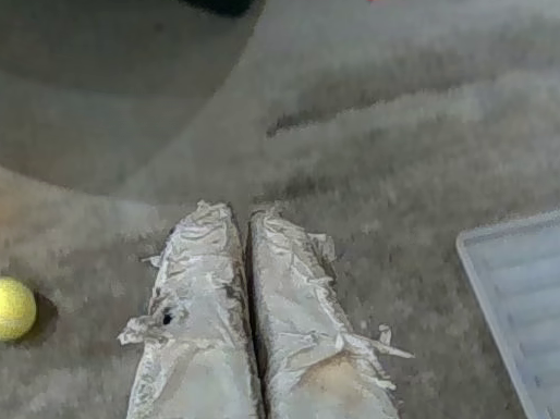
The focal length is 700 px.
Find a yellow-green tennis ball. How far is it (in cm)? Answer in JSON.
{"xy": [1, 307], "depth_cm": 73.3}
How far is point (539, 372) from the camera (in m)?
0.691
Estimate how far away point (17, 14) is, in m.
0.994
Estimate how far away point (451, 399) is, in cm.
69.2
